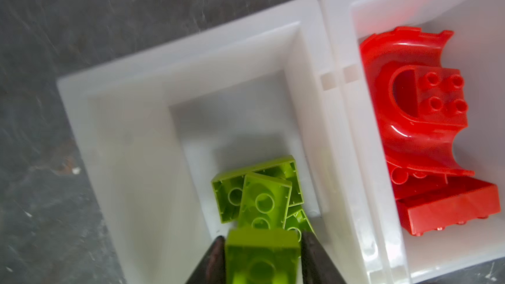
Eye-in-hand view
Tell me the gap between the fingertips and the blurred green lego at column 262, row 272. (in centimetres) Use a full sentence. Distance from the claw tips to the blurred green lego at column 262, row 272 is estimated at 1.4 centimetres.
